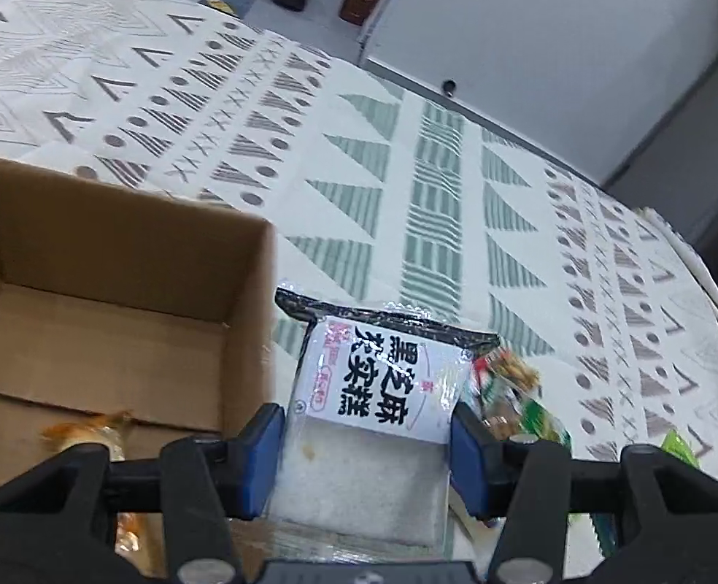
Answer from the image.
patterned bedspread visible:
True
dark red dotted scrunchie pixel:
Not in this picture
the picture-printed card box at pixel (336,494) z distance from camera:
No picture-printed card box visible
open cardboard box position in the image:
(79,265)
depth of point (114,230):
24.8 cm
